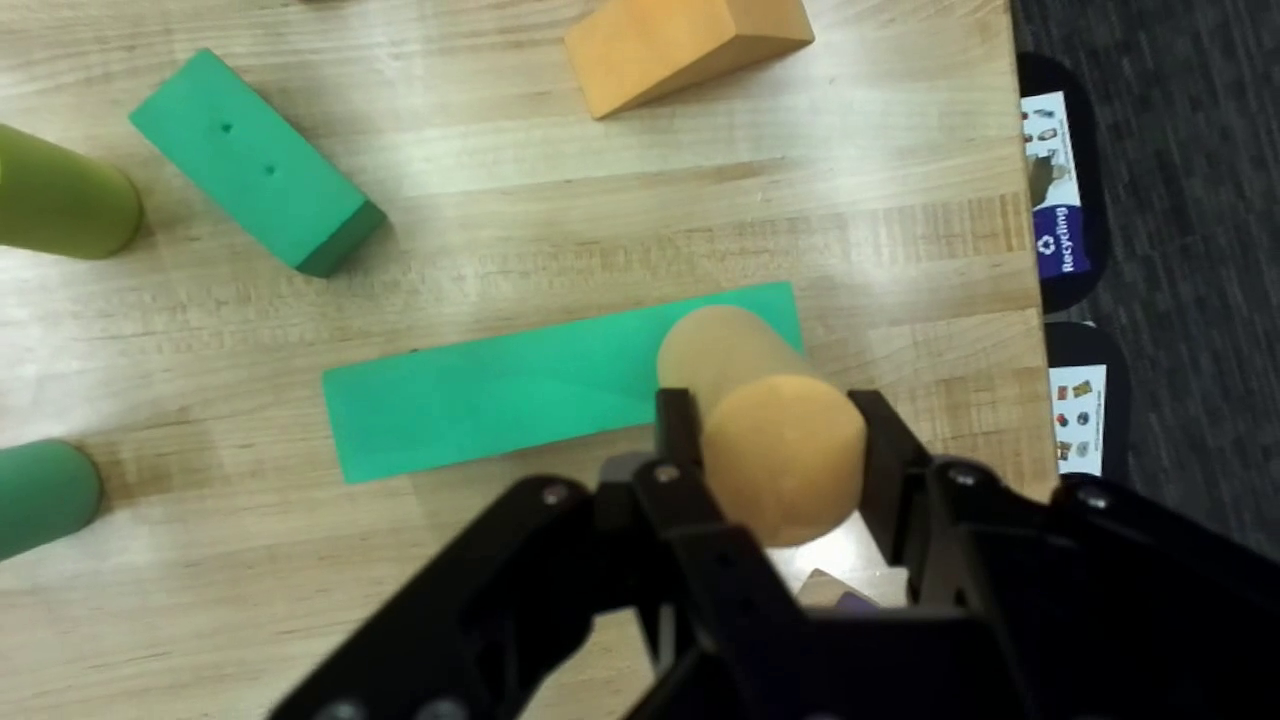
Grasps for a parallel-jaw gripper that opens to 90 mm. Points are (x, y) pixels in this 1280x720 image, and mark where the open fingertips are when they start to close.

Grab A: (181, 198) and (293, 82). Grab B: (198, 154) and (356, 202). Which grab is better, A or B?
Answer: A

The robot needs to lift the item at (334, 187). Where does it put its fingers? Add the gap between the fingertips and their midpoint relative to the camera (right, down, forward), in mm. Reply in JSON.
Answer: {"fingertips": [[222, 233], [334, 124]], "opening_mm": 60, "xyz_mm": [-139, -70, 282]}

